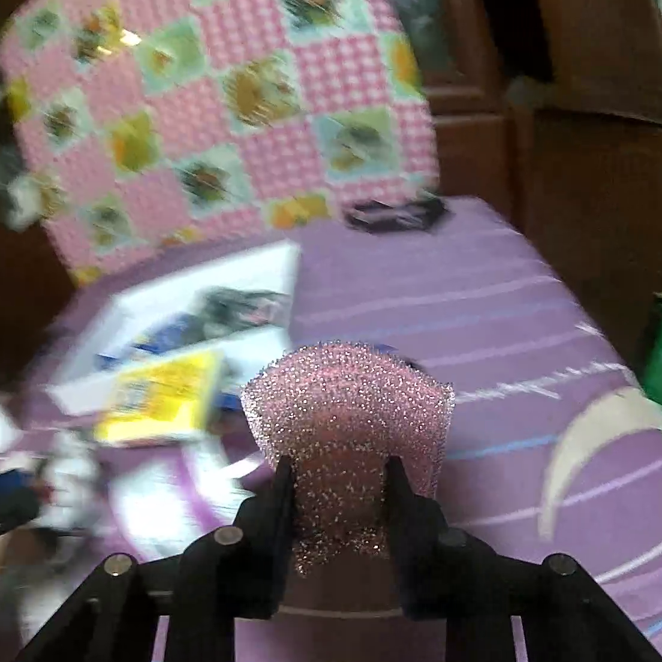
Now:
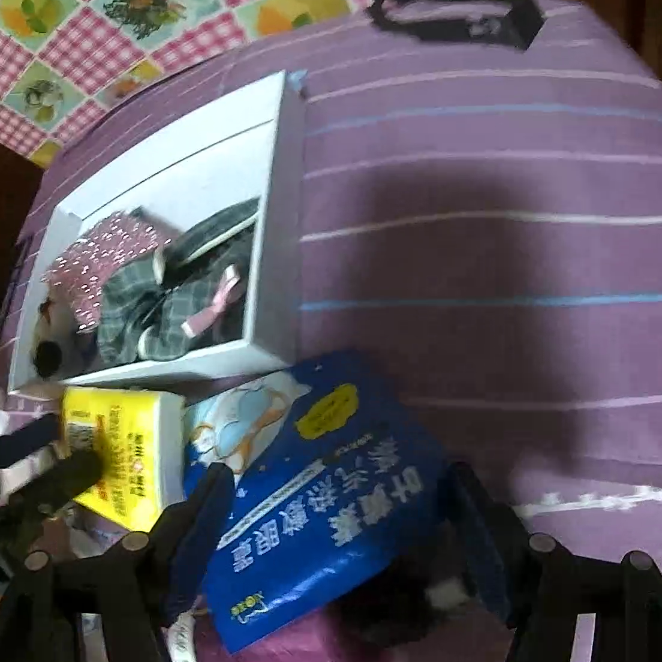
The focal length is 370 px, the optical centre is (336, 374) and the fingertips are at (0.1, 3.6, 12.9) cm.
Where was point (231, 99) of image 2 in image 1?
[255, 254]
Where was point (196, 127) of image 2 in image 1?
[229, 268]
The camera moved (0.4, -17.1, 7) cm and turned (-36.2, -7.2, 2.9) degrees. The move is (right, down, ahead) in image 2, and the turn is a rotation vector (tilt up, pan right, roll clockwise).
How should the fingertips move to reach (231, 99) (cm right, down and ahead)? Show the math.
In image 1: (255, 254)
Lens distortion: too large to triangulate
Depth by eye ≈ 19.7 cm
Right of the camera ≈ -7.4 cm
Down from the camera ≈ -19.2 cm
Offset = (right, down, depth) - fingertips = (-7.4, -19.2, 19.7) - (0.1, 3.6, 12.9) = (-7.5, -22.8, 6.8) cm
Is that point where the fingertips would close? no
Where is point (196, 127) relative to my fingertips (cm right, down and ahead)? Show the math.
In image 1: (229, 268)
Lens distortion: too large to triangulate
Depth by eye ≈ 21.7 cm
Right of the camera ≈ -10.6 cm
Down from the camera ≈ -18.6 cm
Offset = (right, down, depth) - fingertips = (-10.6, -18.6, 21.7) - (0.1, 3.6, 12.9) = (-10.7, -22.2, 8.8) cm
Is that point where the fingertips would close? no
